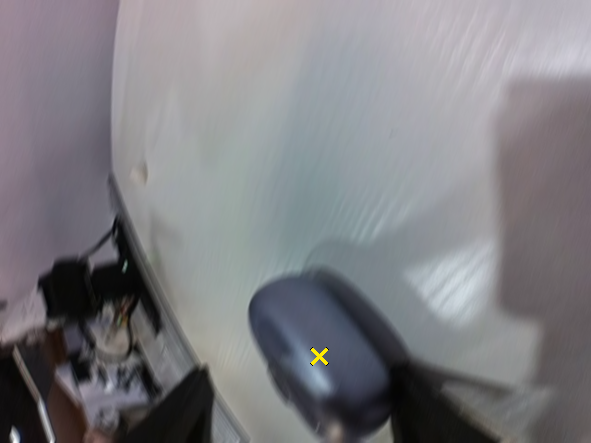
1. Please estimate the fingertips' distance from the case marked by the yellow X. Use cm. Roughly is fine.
Approximately 2 centimetres.
